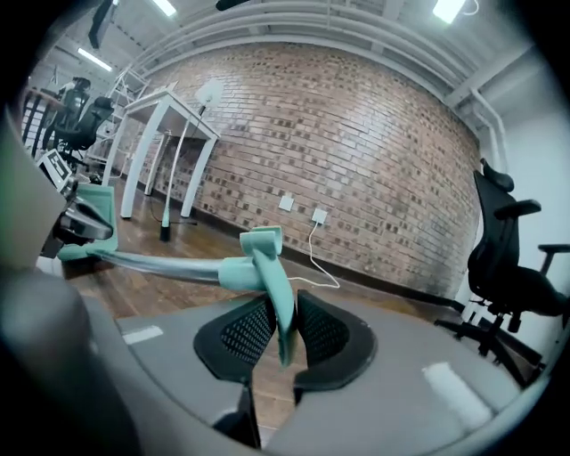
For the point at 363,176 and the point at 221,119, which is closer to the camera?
the point at 363,176

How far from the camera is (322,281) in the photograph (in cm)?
79.1

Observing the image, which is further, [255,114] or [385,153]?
[255,114]

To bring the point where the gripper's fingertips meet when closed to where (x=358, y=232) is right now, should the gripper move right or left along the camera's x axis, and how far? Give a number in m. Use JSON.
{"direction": "right", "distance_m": 0.534}

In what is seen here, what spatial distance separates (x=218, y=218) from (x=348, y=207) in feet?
3.307

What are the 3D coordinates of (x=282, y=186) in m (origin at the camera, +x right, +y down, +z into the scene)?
(-0.030, -0.280, 0.961)

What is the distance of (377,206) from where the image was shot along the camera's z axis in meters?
0.896

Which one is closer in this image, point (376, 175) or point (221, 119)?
point (376, 175)

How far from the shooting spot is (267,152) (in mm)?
959

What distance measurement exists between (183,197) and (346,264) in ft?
4.977

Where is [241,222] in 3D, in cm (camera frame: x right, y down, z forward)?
(-34.8, -2.0, 100.5)

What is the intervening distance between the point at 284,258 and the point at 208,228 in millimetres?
641

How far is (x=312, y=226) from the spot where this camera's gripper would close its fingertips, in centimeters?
86.8

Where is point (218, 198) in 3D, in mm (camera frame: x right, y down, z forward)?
(-557, -217, 1017)

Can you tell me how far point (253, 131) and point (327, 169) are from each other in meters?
0.681

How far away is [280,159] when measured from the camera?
0.953 m

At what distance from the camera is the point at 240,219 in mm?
1005

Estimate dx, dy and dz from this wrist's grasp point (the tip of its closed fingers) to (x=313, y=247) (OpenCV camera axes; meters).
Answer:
(0.204, 0.110, 0.852)

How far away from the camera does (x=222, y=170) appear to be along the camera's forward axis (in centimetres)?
100.4

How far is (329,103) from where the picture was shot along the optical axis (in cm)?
88.0

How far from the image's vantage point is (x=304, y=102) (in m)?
0.901

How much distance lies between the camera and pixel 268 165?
96.3cm

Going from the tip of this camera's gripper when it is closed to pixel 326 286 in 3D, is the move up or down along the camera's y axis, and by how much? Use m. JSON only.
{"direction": "down", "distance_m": 0.313}

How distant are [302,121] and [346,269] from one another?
3.960 feet

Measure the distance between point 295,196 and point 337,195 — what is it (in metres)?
0.304
